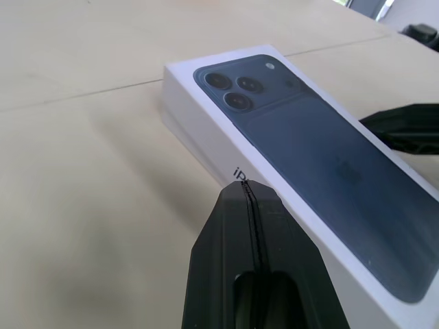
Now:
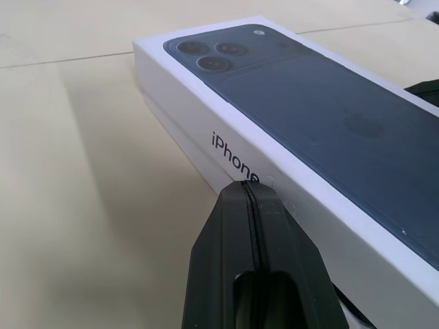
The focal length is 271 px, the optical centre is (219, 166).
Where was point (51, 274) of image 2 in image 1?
[111, 278]
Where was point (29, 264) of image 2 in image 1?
[91, 271]
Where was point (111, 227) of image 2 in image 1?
[154, 236]
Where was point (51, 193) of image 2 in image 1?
[100, 211]
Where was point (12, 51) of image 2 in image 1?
[46, 89]
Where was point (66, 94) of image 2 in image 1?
[98, 124]
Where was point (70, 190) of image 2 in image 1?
[115, 207]
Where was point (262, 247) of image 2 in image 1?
on the gripper
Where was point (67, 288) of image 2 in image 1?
[126, 289]
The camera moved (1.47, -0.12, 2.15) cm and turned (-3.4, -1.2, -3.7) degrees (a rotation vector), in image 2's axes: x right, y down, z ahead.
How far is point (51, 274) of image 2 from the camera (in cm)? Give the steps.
Same point in image 1: (111, 278)
Lens distortion: small
Without the rotation = (111, 278) rotated by (3.4, 1.2, 3.7) degrees = (113, 252)
Parallax in x = 113 - 51 = 62 px
Pixels from centre = 113 - 219 = -106 px
Depth = (focal length * move right - pixels from centre * move ahead) / parallax = (271 * 1.47 - (-106) * 2.15) / 62 = (398.37 - (-227.9)) / 62 = 626.27 / 62 = 10.1 cm
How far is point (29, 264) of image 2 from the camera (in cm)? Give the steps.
Same point in image 1: (91, 271)
Lens distortion: too large to triangulate
Depth by eye: about 9.8 cm
